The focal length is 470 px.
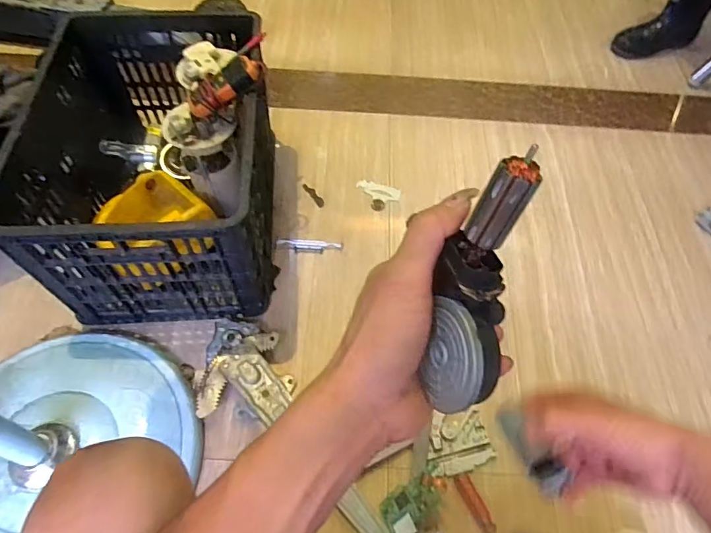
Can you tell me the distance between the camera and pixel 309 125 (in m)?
1.08

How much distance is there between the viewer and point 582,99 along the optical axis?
1127 mm

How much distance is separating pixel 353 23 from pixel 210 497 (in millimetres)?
1302

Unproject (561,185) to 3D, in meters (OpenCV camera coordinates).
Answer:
(0.442, -0.175, 0.997)

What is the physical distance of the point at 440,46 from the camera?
4.018ft

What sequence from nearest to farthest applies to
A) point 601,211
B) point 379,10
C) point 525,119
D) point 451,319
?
point 451,319, point 601,211, point 525,119, point 379,10

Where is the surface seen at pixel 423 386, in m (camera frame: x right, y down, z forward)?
(0.040, 0.069, 0.269)

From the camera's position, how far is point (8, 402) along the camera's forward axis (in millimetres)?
688

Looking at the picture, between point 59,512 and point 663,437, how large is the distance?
405mm

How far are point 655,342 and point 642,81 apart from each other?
72.2 cm

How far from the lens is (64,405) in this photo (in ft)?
2.25

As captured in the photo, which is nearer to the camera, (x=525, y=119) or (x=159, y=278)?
(x=159, y=278)

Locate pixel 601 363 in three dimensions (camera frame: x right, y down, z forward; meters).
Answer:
(0.420, 0.166, 0.793)

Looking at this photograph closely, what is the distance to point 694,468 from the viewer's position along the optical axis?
1.111 ft

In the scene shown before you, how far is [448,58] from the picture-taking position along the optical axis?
1.20 m

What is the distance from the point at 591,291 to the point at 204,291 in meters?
0.69

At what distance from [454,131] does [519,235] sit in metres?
0.30

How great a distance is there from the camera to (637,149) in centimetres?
105.7

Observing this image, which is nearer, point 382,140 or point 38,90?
point 38,90

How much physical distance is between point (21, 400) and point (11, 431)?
0.589 ft

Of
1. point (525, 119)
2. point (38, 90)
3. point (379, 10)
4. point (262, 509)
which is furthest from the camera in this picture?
point (379, 10)

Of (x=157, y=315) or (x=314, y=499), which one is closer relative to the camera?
(x=314, y=499)

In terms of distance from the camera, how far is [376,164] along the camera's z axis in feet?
3.33
